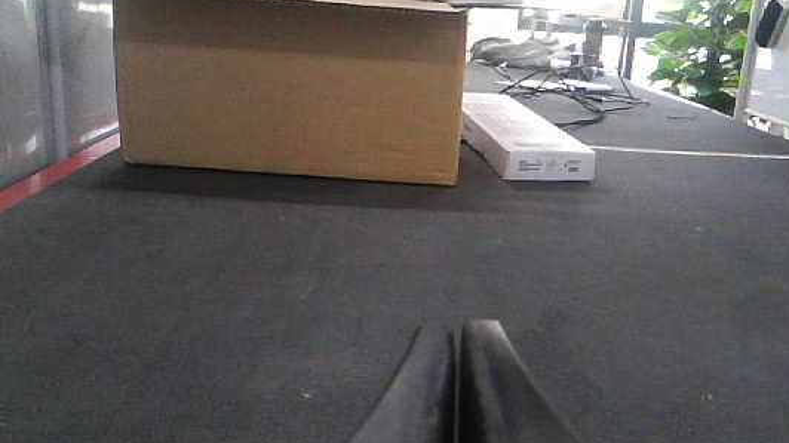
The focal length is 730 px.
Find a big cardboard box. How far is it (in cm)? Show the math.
Pixel: (239, 77)
Edge pixels: (116, 69), (462, 94)
Apparent span = sqrt((462 - 116)^2 + (94 - 69)^2) = 347 px
Physical span: about 44.1 cm
Depth = focal length * physical span / apparent span = 730 * 44.1 / 347 = 92.8 cm
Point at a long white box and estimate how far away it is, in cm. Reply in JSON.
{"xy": [525, 148], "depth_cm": 107.3}
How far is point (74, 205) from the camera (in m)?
0.818
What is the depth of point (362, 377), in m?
0.506
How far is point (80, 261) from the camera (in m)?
0.668
